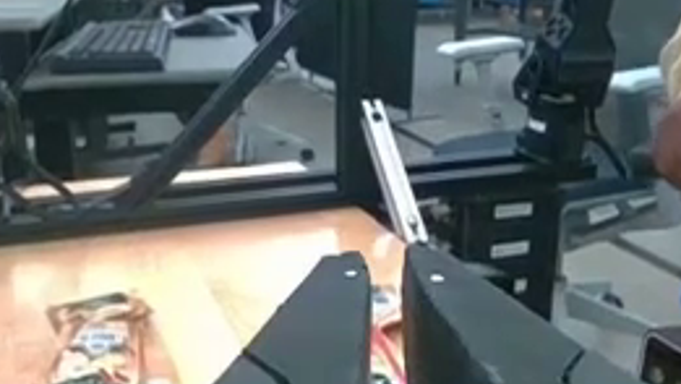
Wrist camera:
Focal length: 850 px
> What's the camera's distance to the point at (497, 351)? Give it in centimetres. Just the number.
7.7
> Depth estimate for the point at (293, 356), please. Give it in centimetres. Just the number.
7.5
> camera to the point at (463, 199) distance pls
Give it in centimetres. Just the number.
89.1
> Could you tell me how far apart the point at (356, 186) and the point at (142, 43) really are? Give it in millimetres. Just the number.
642
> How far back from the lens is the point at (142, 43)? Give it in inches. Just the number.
52.7
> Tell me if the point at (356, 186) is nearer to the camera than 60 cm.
nope
